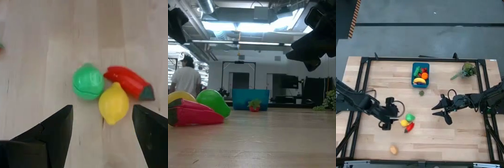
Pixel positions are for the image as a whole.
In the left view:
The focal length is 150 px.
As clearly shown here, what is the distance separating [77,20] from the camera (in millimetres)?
296

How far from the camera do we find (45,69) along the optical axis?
0.264 meters

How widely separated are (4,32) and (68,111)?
10.85 inches

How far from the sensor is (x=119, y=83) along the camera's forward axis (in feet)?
0.758

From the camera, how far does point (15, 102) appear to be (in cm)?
24.3

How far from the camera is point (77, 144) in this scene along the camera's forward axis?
216 mm

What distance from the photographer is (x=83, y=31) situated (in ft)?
0.943

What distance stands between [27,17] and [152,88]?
27.0 centimetres

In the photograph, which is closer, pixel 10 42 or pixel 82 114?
pixel 82 114

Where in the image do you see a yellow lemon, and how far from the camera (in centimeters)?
[113, 102], 19.9 centimeters

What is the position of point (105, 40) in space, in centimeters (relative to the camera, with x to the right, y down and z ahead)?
(4.0, -7.9, 27.8)

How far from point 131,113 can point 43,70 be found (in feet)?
0.530

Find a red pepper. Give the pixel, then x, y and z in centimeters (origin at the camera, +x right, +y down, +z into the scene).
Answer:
(128, 82), at (6.7, -0.2, 22.6)

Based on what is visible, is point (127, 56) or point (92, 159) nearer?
point (92, 159)

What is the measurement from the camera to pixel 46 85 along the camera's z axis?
0.826 ft

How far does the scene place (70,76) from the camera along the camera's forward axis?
25.6cm

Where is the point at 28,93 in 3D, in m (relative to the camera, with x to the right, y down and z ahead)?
(-0.090, 0.015, 0.249)

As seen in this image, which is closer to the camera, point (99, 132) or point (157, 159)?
point (157, 159)

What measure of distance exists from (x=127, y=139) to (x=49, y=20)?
0.256 meters

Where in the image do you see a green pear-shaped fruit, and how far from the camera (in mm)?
(88, 82), 207 mm
